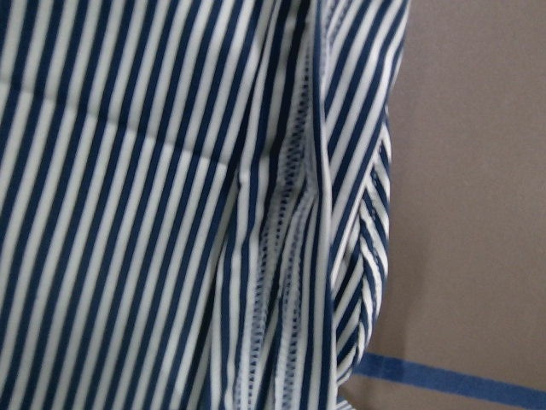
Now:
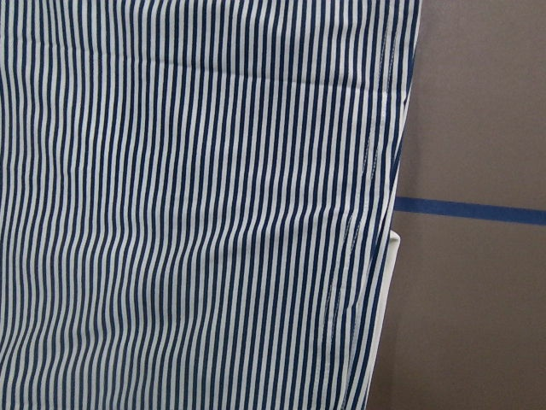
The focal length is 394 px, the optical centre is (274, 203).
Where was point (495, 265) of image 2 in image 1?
out of view
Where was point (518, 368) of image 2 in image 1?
out of view
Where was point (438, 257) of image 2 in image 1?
out of view
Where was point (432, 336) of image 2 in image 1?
out of view
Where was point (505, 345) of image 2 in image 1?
out of view
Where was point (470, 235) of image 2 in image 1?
out of view
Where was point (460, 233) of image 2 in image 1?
out of view
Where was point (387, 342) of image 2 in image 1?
out of view
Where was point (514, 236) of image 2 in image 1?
out of view
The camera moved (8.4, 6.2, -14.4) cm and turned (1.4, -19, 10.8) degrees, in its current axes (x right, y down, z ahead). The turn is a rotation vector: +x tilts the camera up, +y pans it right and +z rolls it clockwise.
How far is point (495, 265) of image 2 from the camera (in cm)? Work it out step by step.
Same point in image 1: out of view, so can't triangulate
Estimated depth ≈ 26.5 cm
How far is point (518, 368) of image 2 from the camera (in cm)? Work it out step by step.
Same point in image 1: out of view, so can't triangulate
Estimated depth ≈ 26.7 cm
